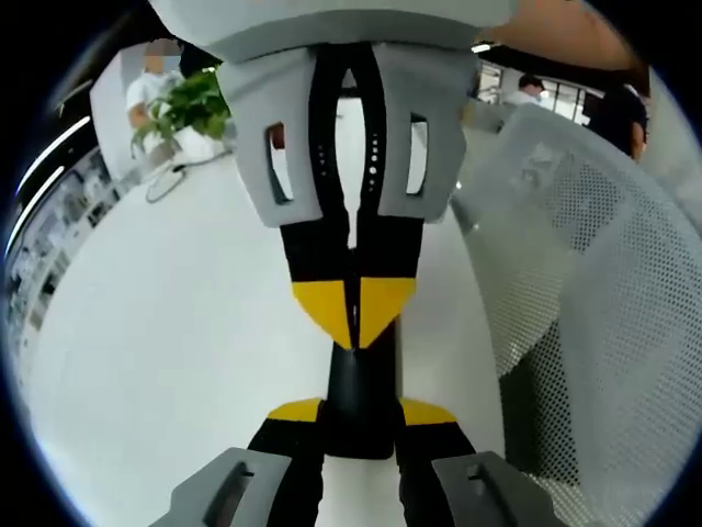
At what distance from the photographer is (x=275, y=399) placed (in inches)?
5.01

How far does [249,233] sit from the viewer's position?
0.767 ft

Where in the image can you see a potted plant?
(192,104)

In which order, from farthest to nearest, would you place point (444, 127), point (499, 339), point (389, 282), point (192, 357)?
point (499, 339)
point (192, 357)
point (389, 282)
point (444, 127)

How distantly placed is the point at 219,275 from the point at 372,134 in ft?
0.643

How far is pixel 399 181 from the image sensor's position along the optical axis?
7.2cm

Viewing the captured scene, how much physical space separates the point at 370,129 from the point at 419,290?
5.13 inches

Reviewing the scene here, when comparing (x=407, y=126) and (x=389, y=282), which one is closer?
(x=407, y=126)

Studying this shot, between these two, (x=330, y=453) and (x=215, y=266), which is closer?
(x=330, y=453)

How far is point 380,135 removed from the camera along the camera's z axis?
6.6 centimetres

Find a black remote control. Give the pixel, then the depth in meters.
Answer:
(358, 390), 0.124 meters

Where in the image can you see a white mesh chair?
[581,286]

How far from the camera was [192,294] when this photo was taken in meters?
0.182

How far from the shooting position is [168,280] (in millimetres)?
196

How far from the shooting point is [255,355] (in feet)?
0.480

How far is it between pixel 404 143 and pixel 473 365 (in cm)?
13.6

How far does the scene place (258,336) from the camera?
0.510 ft

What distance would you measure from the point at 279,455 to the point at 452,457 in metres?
0.056

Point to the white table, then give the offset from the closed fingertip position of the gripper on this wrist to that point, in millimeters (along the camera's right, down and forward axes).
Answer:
[165,329], offset (-183, -6, 32)

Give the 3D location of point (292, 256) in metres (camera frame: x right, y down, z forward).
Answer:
(-0.028, -0.010, 0.088)

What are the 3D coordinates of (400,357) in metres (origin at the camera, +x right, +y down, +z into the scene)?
(0.024, 0.048, 0.144)
